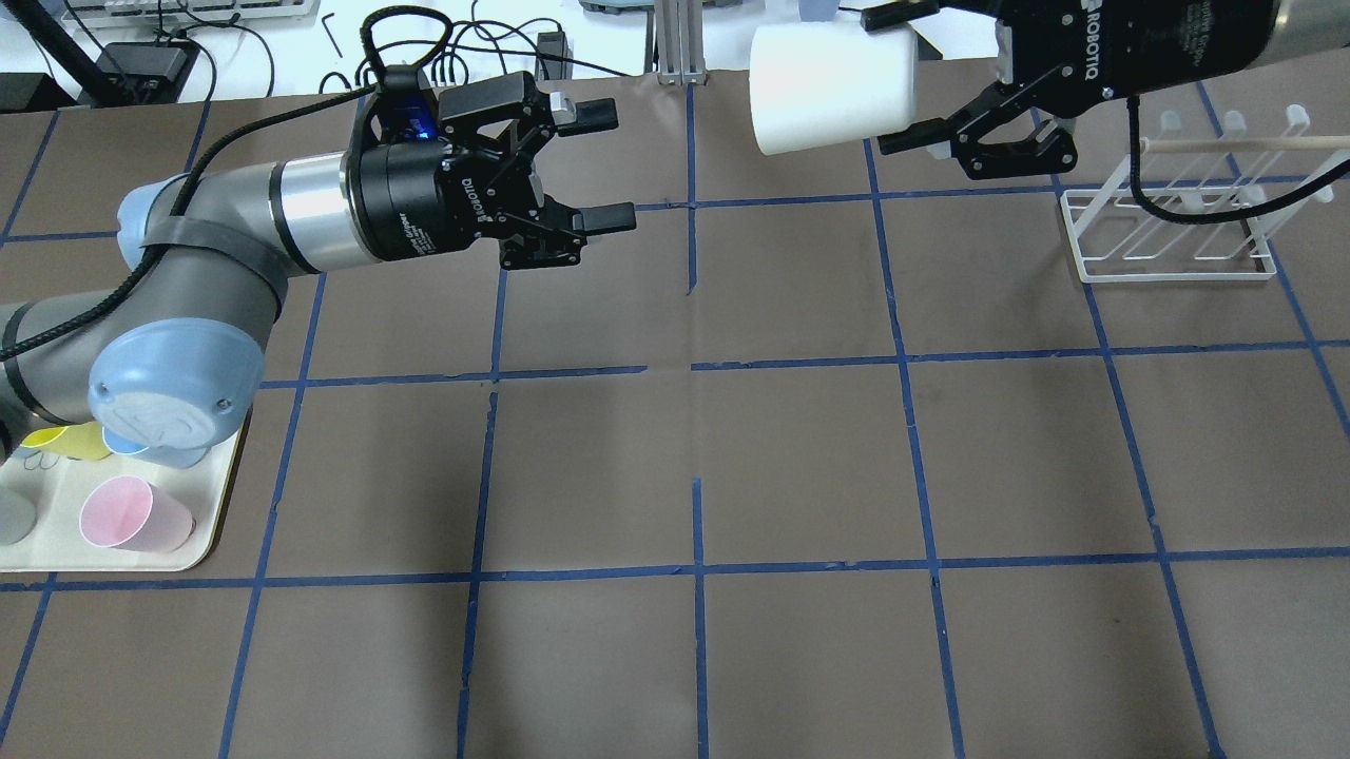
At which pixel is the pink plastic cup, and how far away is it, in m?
(122, 511), 0.807 m
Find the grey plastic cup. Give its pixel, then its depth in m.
(18, 517), 0.829 m
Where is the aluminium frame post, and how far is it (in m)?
(680, 23), 0.973 m
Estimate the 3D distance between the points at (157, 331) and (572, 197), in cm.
65.7
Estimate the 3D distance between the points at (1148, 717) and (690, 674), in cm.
44.1
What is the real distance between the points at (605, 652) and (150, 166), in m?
0.965
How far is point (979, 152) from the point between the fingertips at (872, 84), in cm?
7.2
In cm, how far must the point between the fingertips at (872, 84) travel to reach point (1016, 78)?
7.4
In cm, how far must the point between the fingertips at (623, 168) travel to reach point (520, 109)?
8.8
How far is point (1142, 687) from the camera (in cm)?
71.9
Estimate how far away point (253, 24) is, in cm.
129.4
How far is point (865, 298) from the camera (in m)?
0.908
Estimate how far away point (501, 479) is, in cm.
83.9
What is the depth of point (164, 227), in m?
0.445
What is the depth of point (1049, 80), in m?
0.383
